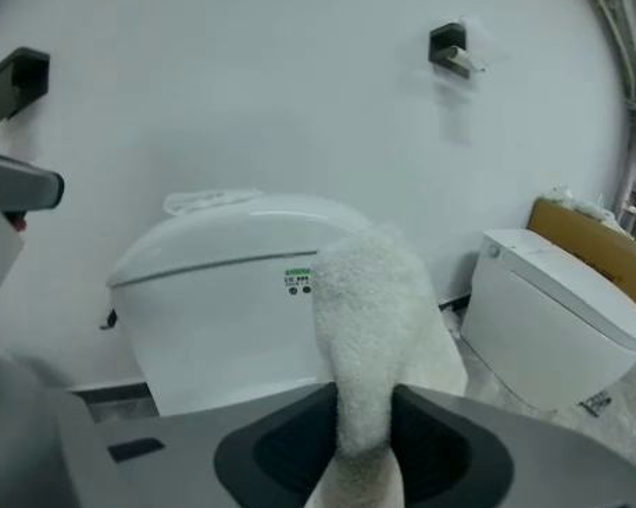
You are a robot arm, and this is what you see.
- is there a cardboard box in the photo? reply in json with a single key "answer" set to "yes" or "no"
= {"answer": "yes"}
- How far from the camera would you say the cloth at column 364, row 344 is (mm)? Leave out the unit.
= 91
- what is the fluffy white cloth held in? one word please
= gripper
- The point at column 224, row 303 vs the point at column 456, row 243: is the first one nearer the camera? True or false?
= True.
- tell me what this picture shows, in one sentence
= a gripper holds a fluffy white cloth in front of a white toilet tank, with another white toilet-like fixture and a cardboard box off to the right against a pale wall.
